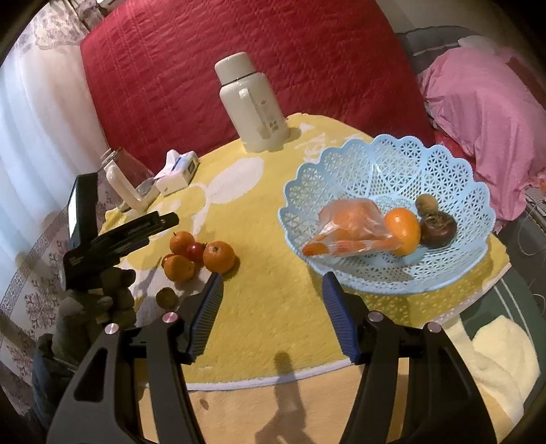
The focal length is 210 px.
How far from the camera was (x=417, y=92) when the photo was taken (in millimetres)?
768

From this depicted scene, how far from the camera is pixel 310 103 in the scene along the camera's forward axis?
2.833ft

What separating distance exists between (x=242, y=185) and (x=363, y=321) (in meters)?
0.348

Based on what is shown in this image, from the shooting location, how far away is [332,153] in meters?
0.253

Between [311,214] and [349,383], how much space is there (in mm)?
171

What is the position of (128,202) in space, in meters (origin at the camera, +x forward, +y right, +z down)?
(0.447, -0.367, -0.055)

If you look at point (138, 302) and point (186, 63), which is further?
point (186, 63)

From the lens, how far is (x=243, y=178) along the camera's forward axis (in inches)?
16.11

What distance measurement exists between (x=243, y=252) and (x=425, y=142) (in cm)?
121.5

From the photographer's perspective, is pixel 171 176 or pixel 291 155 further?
pixel 171 176

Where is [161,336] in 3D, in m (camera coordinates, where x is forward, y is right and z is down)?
(0.063, -0.041, 0.042)

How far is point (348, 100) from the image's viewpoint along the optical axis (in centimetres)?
84.0

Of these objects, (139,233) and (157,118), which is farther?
(157,118)

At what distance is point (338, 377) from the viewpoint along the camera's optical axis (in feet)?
0.396

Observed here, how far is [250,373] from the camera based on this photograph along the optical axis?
0.479 ft

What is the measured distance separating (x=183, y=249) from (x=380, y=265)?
10.17 inches

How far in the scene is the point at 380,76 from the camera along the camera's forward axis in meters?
0.761
